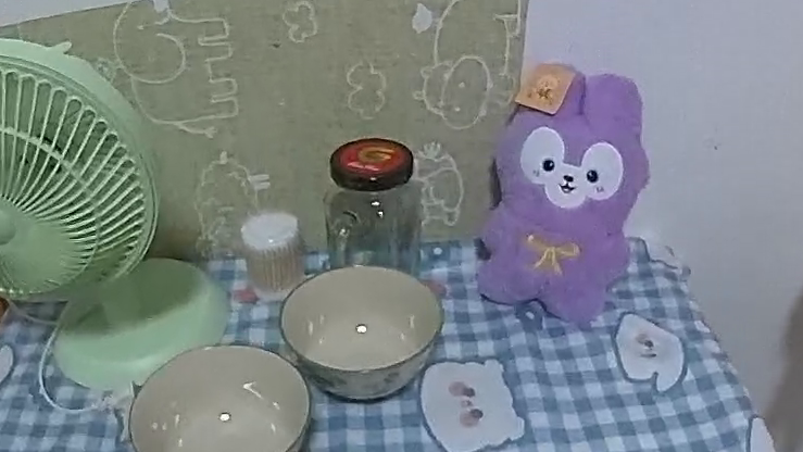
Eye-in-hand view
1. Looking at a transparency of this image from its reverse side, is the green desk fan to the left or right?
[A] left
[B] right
[B] right
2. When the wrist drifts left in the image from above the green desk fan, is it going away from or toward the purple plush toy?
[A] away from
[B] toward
[A] away from
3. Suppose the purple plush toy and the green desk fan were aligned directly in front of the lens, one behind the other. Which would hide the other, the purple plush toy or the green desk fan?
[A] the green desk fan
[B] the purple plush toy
[A] the green desk fan
